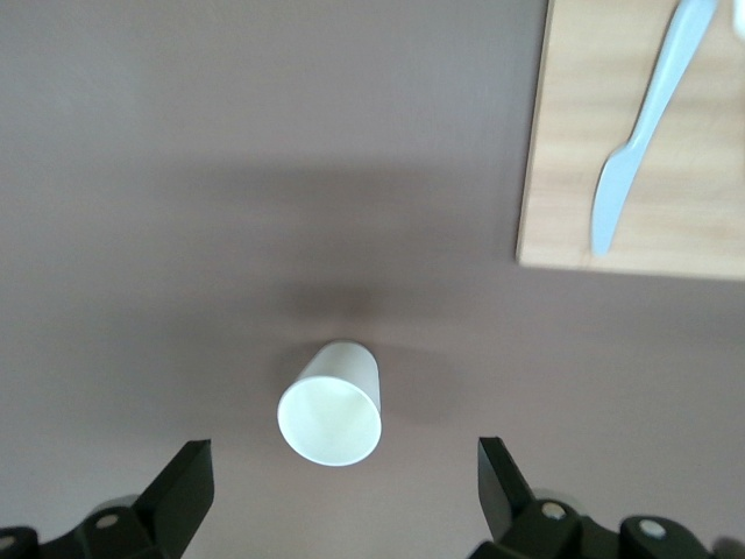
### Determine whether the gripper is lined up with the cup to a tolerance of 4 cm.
No

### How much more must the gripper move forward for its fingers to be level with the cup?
17.0 cm

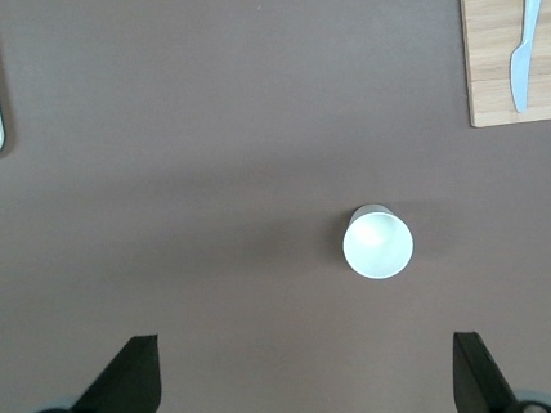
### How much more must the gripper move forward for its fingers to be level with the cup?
38.2 cm

